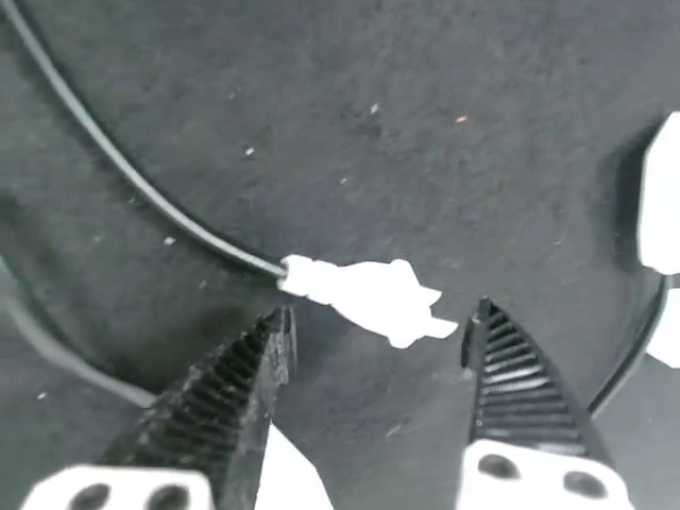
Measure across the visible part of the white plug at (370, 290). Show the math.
True size ~ 2.2 cm
Edges: (354, 323), (385, 263)
Size in pixels = sqrt((385 - 354)**2 + (323 - 263)**2) = 68 px
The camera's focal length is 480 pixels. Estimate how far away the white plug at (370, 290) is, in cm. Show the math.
Depth = focal length * true size / size in pixels = 480 * 2.2 / 68 = 15.5 cm
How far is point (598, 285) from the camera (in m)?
0.21
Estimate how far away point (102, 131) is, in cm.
9.7
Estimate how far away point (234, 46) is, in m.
0.10
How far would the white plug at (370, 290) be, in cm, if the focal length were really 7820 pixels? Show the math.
Depth = focal length * true size / size in pixels = 7820 * 2.2 / 68 = 253.0 cm
